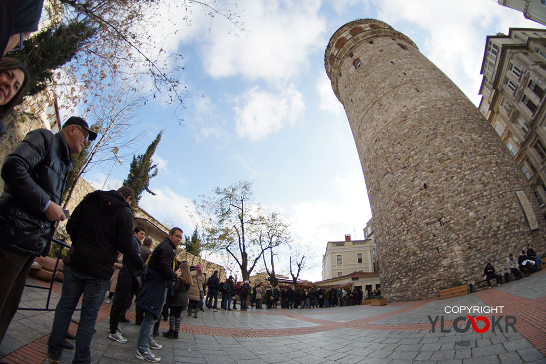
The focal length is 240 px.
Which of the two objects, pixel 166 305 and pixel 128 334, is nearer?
pixel 128 334

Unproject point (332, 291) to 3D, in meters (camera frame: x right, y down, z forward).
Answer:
(4.71, 8.70, 19.36)

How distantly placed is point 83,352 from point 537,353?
377 cm

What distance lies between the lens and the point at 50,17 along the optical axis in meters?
5.21

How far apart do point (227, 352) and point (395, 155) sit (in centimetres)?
1327

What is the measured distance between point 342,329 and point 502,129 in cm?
3041

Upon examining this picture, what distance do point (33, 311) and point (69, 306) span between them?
2.10 metres

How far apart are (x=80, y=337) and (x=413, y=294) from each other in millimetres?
12817

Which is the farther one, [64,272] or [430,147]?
[430,147]

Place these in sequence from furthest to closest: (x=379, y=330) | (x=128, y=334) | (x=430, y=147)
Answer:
1. (x=430, y=147)
2. (x=379, y=330)
3. (x=128, y=334)

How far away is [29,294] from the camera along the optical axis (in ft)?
13.4

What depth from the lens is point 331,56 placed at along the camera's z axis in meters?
20.7

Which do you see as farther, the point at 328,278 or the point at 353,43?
the point at 328,278

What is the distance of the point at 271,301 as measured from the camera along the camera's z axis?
14984 mm

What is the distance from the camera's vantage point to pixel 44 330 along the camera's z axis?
9.04 feet

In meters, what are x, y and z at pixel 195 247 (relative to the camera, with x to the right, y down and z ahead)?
(-7.61, 6.43, 23.97)

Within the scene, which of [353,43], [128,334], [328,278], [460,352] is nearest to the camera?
[460,352]

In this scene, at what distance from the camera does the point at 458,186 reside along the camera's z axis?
432 inches

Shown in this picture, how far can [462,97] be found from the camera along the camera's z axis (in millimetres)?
14086

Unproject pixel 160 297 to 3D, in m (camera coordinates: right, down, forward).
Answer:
(-1.38, 1.41, 3.00)

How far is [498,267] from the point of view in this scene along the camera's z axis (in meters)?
9.48

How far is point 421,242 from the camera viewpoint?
37.2 ft

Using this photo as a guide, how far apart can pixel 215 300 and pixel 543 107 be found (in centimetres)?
2452
